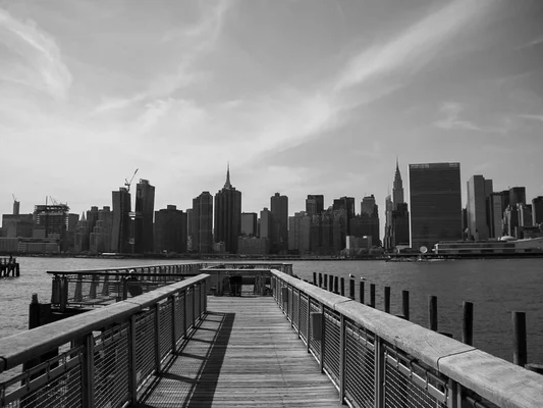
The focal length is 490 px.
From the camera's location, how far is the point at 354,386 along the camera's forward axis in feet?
19.0

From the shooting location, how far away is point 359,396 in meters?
5.54

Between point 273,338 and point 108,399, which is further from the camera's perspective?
point 273,338

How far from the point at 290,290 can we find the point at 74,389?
28.8ft

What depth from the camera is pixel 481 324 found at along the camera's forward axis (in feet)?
101

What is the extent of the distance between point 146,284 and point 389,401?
1116 cm

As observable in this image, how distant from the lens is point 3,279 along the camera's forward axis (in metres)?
77.8

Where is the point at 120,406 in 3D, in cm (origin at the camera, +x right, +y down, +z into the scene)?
(-171, 230, 556)

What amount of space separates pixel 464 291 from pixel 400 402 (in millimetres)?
57284

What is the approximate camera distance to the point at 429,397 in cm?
354

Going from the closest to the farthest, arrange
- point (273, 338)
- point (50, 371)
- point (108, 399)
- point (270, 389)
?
point (50, 371)
point (108, 399)
point (270, 389)
point (273, 338)

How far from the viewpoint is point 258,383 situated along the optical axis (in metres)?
7.16

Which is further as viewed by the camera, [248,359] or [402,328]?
[248,359]

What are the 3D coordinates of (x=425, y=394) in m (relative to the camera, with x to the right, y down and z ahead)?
(1.14, 1.41, 3.66)

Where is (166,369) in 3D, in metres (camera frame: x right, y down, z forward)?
(-1.68, 2.65, 7.83)

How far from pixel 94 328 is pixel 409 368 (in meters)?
2.79

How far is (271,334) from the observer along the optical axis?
1152 cm

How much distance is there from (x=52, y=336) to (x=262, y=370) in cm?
479

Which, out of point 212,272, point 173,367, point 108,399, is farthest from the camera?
point 212,272

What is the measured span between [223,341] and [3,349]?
7.81m

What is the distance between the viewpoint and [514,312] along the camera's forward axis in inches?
387

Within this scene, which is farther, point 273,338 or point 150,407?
point 273,338

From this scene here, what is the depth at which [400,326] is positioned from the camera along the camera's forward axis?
13.7 feet
